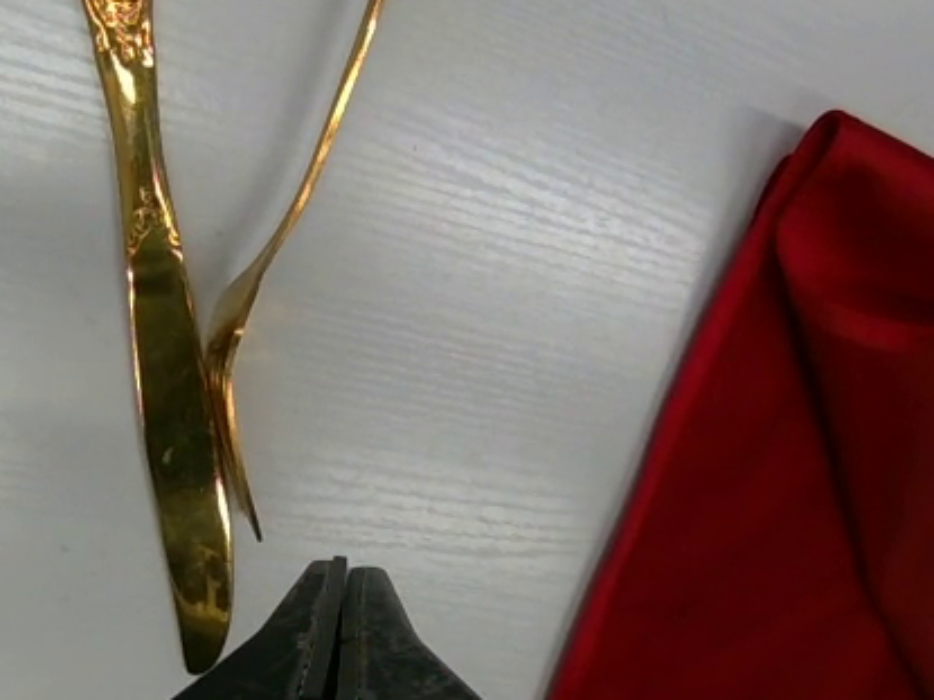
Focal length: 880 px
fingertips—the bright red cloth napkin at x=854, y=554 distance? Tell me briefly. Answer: 9.4in away.
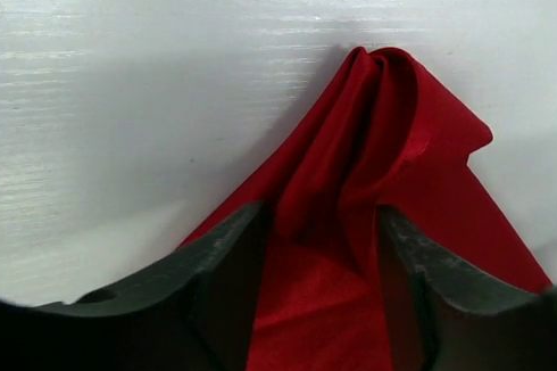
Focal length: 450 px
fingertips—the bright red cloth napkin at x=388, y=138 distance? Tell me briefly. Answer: 1.4in away.
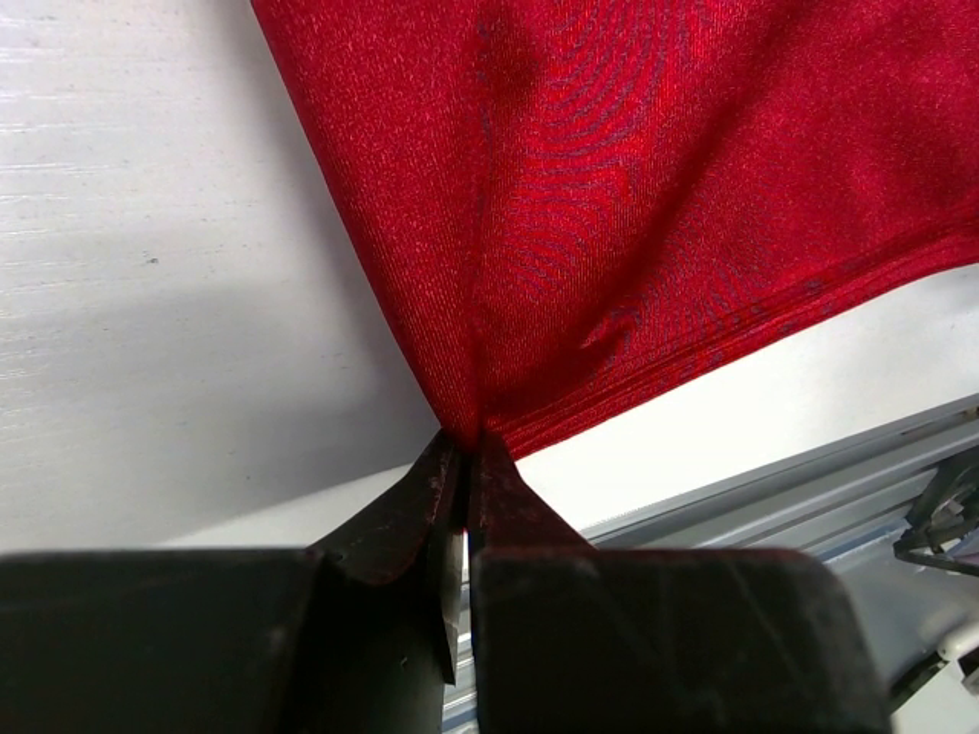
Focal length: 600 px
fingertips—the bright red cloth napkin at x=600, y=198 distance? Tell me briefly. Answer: 2.6in away.
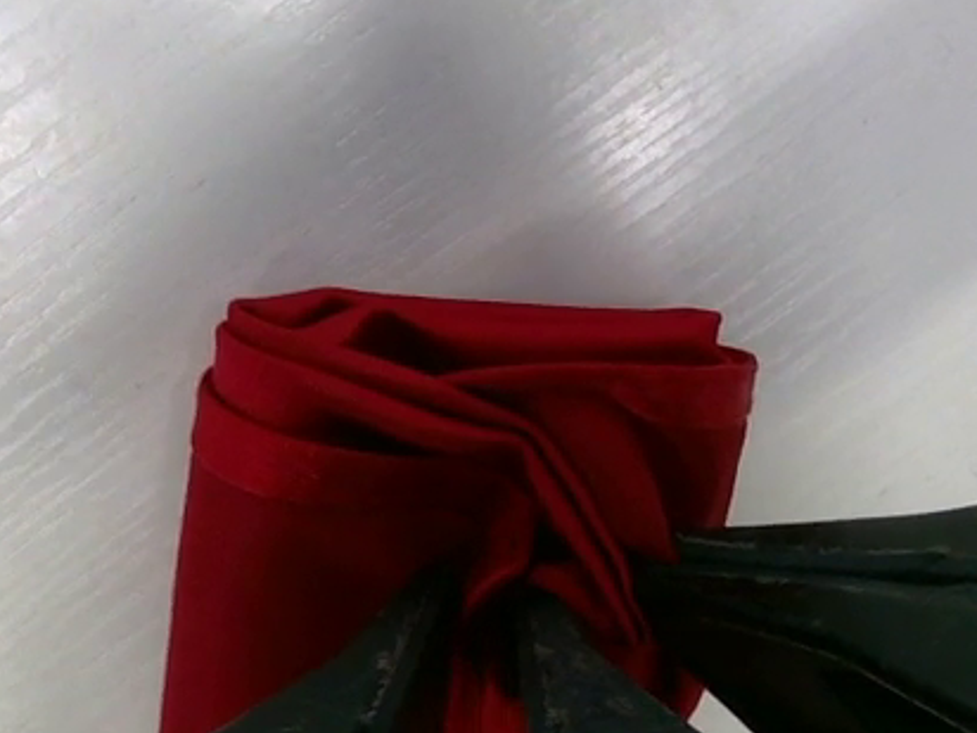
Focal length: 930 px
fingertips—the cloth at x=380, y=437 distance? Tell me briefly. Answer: 1.4in away.
